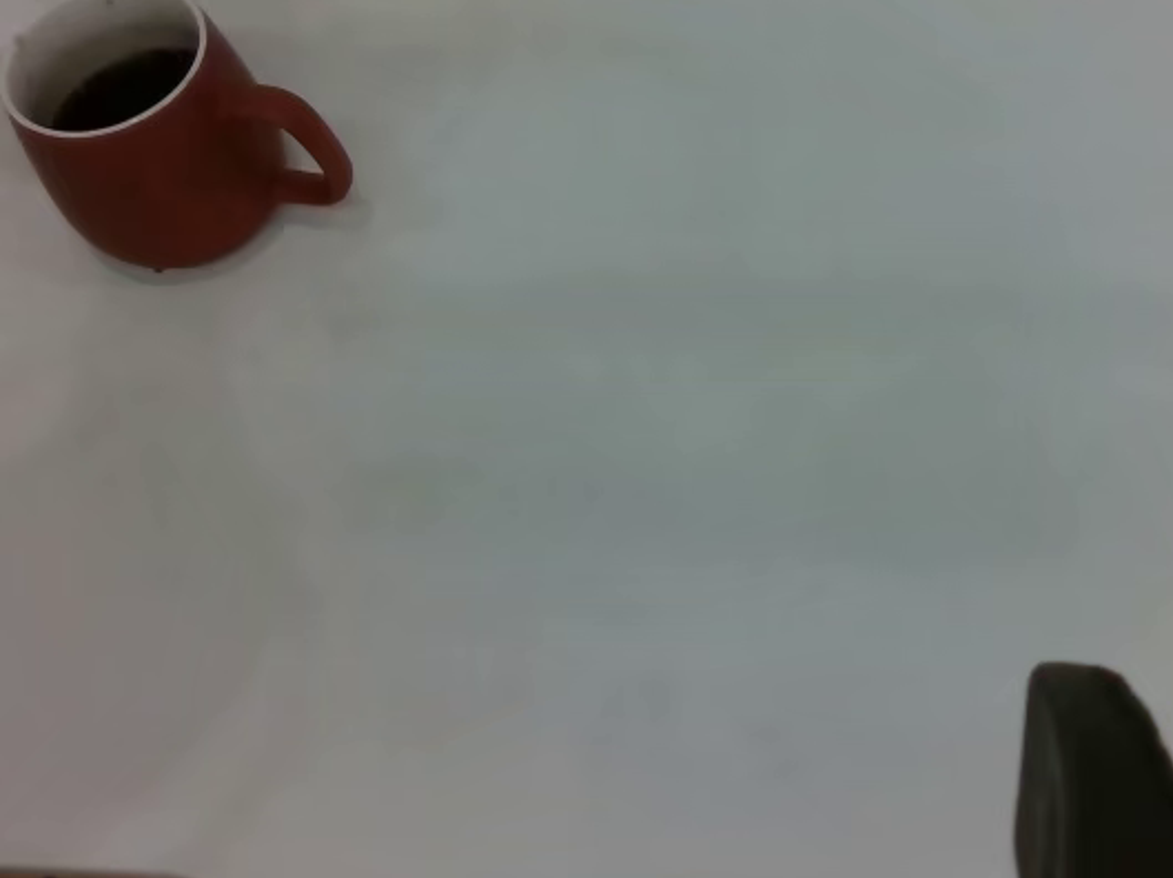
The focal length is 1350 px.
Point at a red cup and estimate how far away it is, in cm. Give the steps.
Pixel: (145, 134)
Endpoints: (50, 192), (250, 73)
Apparent size = √((250 − 50)² + (192 − 73)²) = 233 px
True size ≈ 8.9 cm
Distance from the camera = focal length × true size ÷ apparent size = 1350 × 8.9 ÷ 233 = 51.6 cm
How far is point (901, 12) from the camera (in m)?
0.63
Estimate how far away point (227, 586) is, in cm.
50.0
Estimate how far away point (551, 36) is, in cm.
62.5
